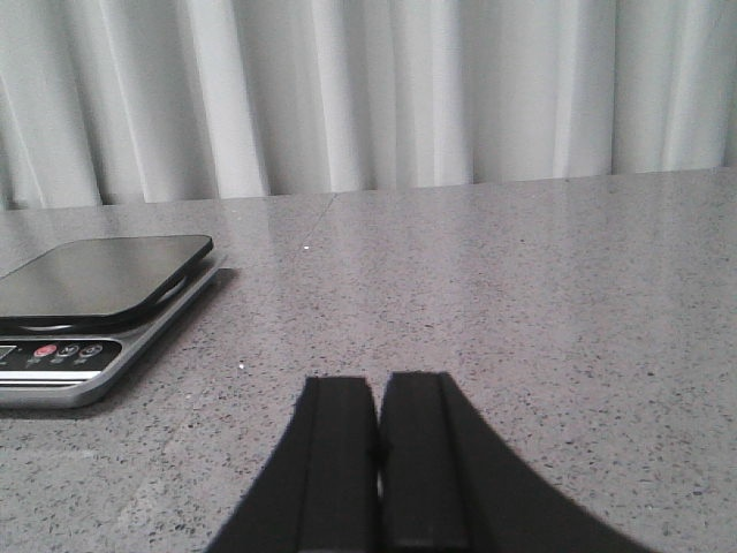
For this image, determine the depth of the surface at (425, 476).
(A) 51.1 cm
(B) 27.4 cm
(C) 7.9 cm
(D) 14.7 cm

(C)

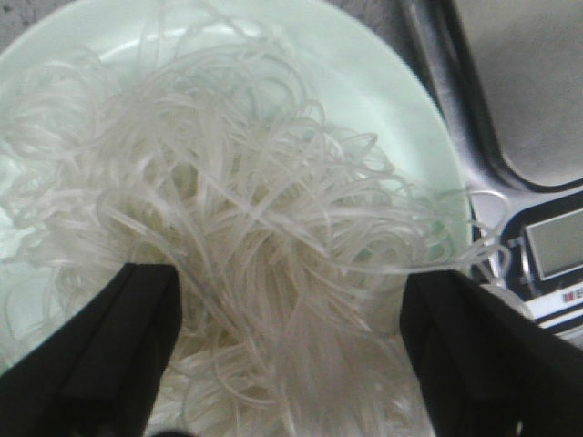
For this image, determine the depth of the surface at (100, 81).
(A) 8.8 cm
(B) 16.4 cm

(B)

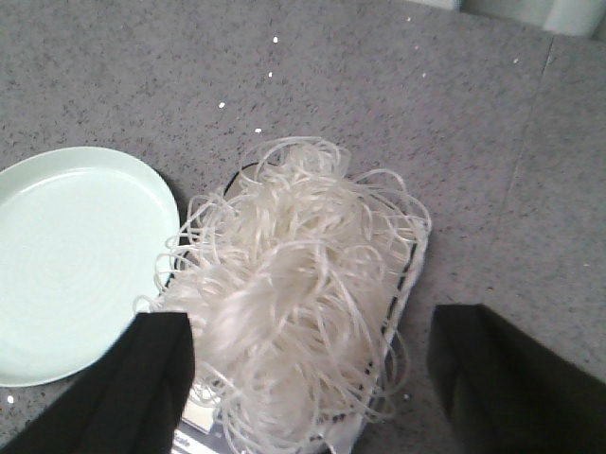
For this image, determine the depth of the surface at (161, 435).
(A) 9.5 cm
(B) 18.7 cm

(A)

